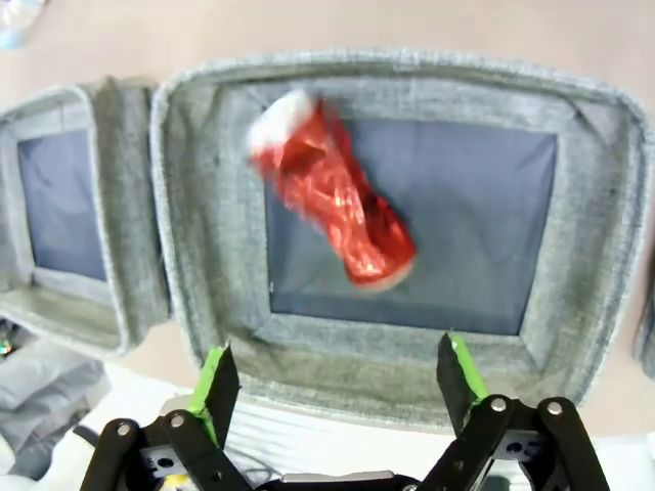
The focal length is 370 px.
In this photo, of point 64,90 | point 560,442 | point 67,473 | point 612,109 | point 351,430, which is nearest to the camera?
point 560,442

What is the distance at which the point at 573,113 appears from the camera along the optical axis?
19.2 cm

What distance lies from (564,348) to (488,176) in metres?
0.137

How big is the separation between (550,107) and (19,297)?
56.7cm

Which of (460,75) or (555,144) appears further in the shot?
(555,144)

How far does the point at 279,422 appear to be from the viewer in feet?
1.825

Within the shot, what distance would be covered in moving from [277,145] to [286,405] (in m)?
0.172

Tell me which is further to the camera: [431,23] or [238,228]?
[238,228]

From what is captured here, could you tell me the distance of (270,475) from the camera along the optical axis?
23.77 inches

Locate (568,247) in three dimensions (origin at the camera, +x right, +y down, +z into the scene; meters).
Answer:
(0.171, -0.004, 0.225)

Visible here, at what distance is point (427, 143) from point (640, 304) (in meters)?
0.229

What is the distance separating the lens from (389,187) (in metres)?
0.253

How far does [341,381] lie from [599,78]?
0.296 metres

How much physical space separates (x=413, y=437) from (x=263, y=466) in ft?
0.933

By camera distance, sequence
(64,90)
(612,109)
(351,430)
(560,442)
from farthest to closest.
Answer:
(351,430), (64,90), (612,109), (560,442)

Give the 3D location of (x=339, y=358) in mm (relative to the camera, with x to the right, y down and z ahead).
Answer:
(11, 86, 298)

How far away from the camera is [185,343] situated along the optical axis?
24.5cm

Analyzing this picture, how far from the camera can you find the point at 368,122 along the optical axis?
0.240 meters

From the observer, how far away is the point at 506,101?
0.677 feet

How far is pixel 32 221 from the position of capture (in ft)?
1.174

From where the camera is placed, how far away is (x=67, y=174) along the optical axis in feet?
1.046

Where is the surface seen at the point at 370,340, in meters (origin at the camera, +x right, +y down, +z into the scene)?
(0.037, 0.070, 0.294)

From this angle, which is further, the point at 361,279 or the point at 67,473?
the point at 67,473
